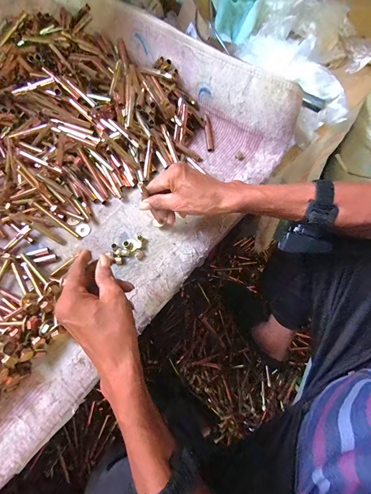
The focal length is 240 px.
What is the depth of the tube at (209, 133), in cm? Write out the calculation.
Edges: (206, 114), (211, 152)
Physical size ≈ 8.0 cm
Size in pixels = √((211 − 206)² + (152 − 114)²) = 38 px
Depth = focal length × physical size ÷ size in pixels = 240 × 8.0 ÷ 38 = 50.5 cm
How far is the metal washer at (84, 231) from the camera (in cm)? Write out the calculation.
Edges: (79, 223), (88, 235)
Physical size ≈ 2.7 cm
Size in pixels = √((88 − 79)² + (235 − 223)²) = 15 px
Depth = focal length × physical size ÷ size in pixels = 240 × 2.7 ÷ 15 = 43.2 cm
